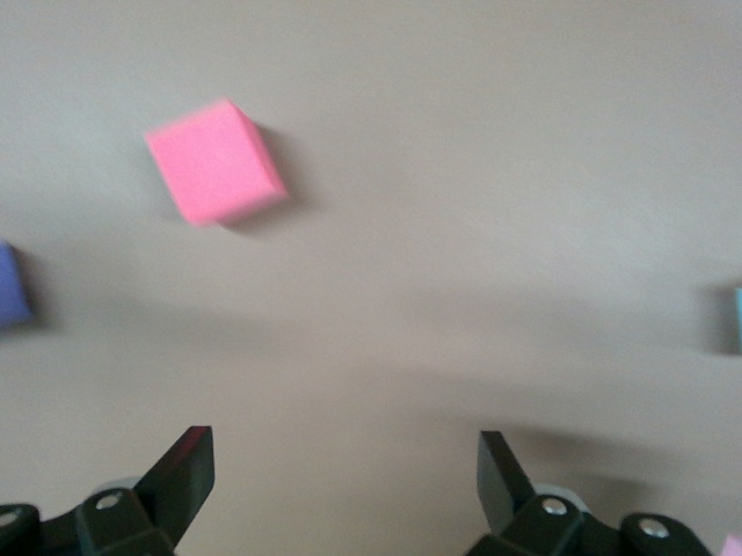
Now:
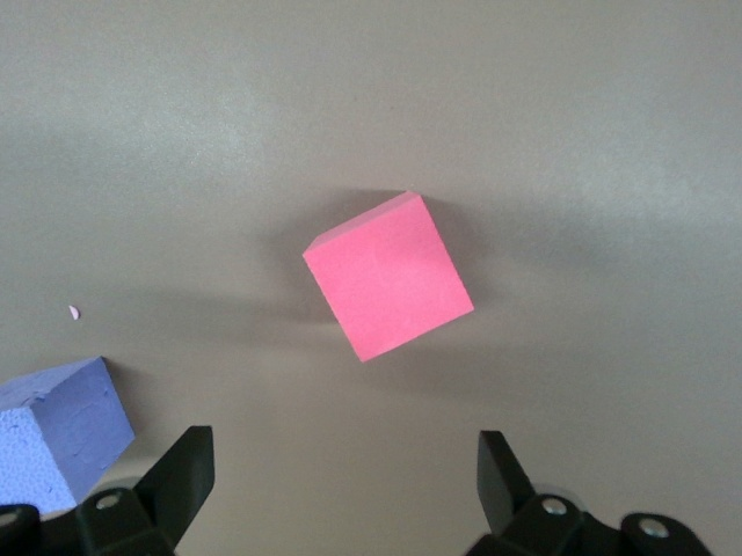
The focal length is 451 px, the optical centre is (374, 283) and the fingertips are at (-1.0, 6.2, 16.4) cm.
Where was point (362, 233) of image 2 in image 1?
[189, 125]
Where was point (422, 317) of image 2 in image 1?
[233, 190]
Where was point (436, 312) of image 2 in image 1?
[244, 187]
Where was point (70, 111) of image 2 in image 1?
out of view
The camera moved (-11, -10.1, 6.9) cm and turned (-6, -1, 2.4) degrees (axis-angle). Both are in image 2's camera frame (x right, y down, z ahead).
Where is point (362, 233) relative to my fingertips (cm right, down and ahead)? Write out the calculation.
In image 1: (189, 125)
Lens distortion: small
With the camera's turn undone = (189, 125) rotated by (6, 1, -2.4) degrees = (183, 79)
Disparity in x = 183 - 362 = -179 px
Pixels from centre = 183 - 374 = -191 px
Depth = (focal length · move right - pixels from centre · move ahead) / disparity = (451 · (-11) - (-191) · 6.9) / (-179) = (-4961 - (-1317.9)) / (-179) = -3643.1 / (-179) = 20.4 cm
Right of the camera = (x - centre x) · depth / focal length = (362 - 374) · 20.4 / 451 = -0.5 cm
Down from the camera = (y - centre y) · depth / focal length = (233 - 283) · 20.4 / 451 = -2.3 cm
From the fingertips = (right, down, depth) - fingertips = (-0.5, -2.3, 20.4) - (-1.0, 6.2, 16.4) = (0.5, -8.5, 4.0) cm
Between the fingers? no
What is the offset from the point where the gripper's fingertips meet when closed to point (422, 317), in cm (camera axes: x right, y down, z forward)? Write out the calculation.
In image 1: (233, 190)
Lens distortion: small
With the camera's turn undone = (233, 190) rotated by (6, 1, -2.4) degrees = (233, 146)
Disparity in x = 233 - 422 = -189 px
Pixels from centre = 233 - 374 = -141 px
Depth = (focal length · move right - pixels from centre · move ahead) / disparity = (451 · (-11) - (-141) · 6.9) / (-189) = (-4961 - (-972.9)) / (-189) = -3988.1 / (-189) = 21.1 cm
Right of the camera = (x - centre x) · depth / focal length = (422 - 374) · 21.1 / 451 = 2.2 cm
Down from the camera = (y - centre y) · depth / focal length = (317 - 283) · 21.1 / 451 = 1.6 cm
From the fingertips = (right, down, depth) - fingertips = (2.2, 1.6, 21.1) - (-1.0, 6.2, 16.4) = (3.2, -4.6, 4.7) cm
Between the fingers? no
